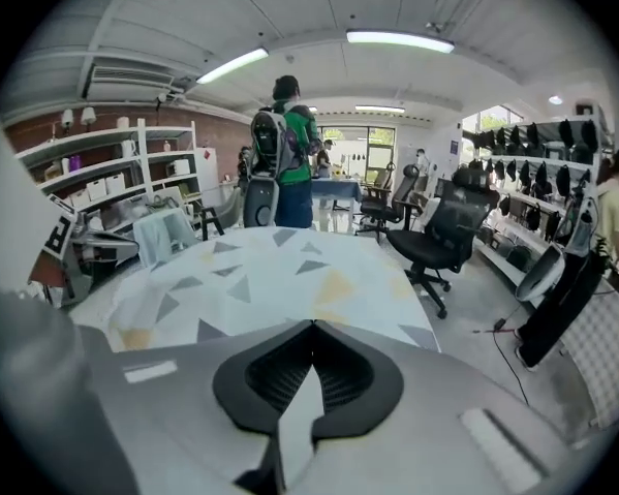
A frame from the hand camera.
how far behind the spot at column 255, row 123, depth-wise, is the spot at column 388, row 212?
908 mm

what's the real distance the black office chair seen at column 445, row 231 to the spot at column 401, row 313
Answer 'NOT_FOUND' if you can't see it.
1287 mm

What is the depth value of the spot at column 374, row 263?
317 mm

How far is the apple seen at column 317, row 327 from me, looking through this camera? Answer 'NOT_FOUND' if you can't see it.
NOT_FOUND

